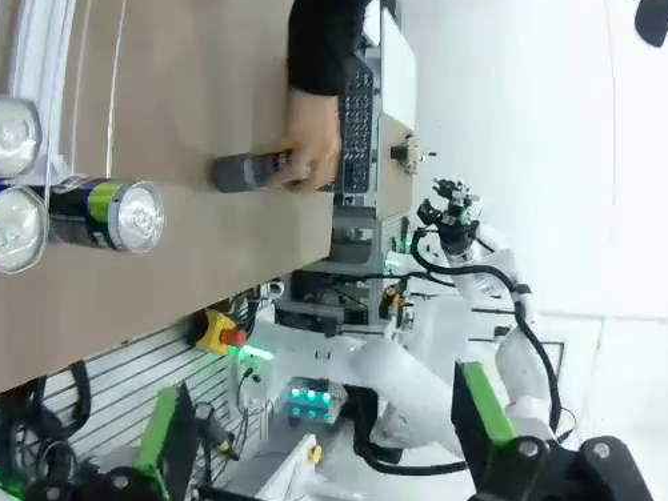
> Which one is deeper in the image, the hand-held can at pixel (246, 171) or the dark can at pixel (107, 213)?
hand-held can
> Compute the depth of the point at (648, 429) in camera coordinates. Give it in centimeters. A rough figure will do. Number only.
403
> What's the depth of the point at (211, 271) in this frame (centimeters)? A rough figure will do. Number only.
73
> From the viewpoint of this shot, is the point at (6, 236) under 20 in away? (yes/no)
yes
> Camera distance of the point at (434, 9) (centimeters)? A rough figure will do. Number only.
452
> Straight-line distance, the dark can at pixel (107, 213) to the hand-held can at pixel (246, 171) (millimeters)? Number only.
390
